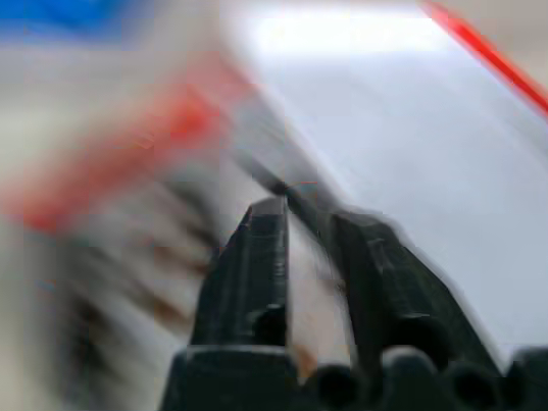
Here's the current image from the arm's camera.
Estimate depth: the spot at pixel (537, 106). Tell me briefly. 22.1 cm, roughly.
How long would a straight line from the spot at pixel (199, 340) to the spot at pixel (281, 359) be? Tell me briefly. Close to 1.5 cm.
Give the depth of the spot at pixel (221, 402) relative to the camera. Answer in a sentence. It's 5.3 cm away.
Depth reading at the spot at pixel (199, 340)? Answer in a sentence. The spot at pixel (199, 340) sits about 6.7 cm away.
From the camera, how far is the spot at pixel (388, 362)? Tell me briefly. Maybe 6.1 cm.
